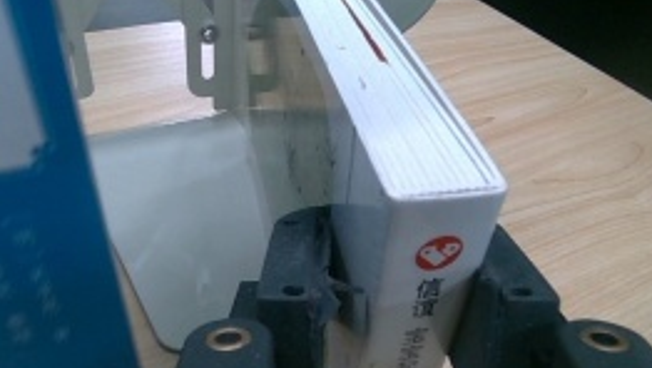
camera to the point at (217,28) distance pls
269mm
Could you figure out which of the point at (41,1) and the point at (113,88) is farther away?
the point at (113,88)
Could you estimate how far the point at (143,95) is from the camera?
309mm
